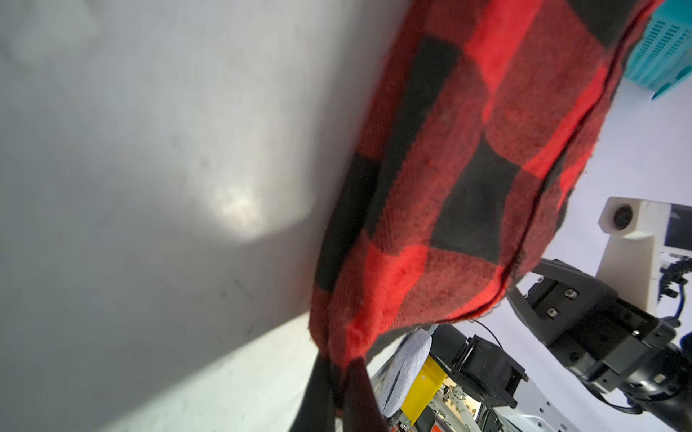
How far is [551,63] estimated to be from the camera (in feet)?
0.22

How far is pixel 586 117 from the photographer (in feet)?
0.28

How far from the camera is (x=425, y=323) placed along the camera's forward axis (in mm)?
105

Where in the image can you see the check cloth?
(467, 168)

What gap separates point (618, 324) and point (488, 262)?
0.20 metres

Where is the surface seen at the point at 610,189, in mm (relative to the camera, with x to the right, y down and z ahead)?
(583, -48, 524)

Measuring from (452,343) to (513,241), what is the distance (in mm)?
433

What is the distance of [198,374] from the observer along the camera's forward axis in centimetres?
7.5

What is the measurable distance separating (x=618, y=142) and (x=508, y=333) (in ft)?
1.62

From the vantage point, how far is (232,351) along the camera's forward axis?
3.21 inches

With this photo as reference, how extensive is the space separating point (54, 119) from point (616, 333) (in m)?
0.31

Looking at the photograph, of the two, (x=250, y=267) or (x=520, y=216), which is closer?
(x=250, y=267)

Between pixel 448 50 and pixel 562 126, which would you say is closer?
pixel 448 50

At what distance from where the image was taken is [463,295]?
0.10 metres

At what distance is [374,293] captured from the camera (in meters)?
0.08

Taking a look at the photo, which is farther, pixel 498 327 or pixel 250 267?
pixel 498 327

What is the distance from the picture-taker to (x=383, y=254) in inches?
2.92

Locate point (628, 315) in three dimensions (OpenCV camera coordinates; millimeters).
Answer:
(229, 76, 193)
